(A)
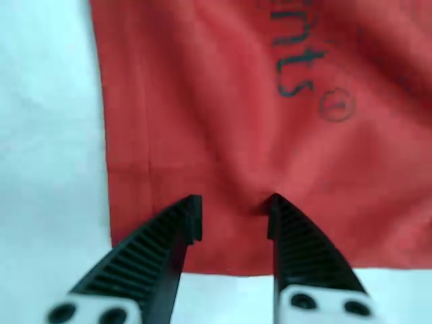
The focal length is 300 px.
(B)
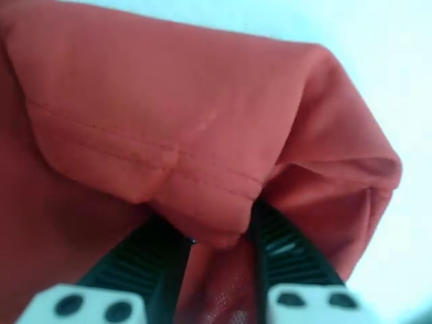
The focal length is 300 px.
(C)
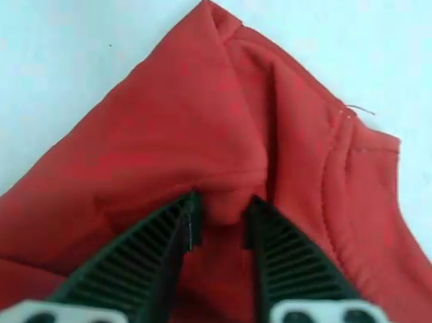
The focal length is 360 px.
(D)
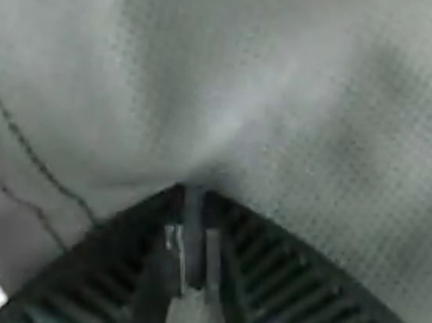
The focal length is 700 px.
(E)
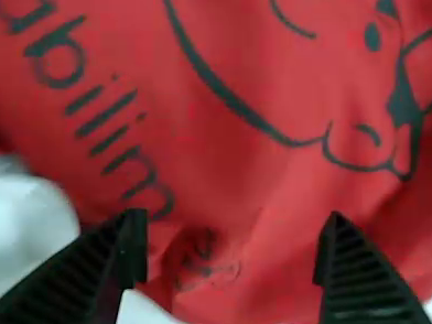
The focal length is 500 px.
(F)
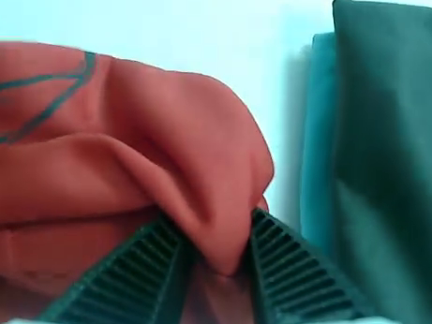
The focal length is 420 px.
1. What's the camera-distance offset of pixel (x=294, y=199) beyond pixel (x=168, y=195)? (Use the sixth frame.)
It's 0.066 metres farther away.
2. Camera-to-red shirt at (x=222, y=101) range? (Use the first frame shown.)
I'd estimate 0.125 metres.
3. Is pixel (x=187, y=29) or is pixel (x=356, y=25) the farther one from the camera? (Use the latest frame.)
Pixel (x=187, y=29) is more distant.
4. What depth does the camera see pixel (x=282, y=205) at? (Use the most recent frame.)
About 0.182 metres from the camera.
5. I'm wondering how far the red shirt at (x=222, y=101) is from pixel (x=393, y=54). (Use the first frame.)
Estimated: 0.070 metres.
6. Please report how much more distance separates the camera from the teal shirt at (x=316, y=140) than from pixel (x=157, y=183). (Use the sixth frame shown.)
Something like 0.057 metres.
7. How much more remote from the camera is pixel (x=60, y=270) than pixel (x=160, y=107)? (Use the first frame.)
Estimated 0.025 metres.
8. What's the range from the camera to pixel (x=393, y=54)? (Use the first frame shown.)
Close to 0.122 metres.
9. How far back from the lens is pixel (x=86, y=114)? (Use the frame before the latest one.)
It's roughly 0.122 metres from the lens.
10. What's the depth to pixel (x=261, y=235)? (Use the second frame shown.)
Maybe 0.103 metres.
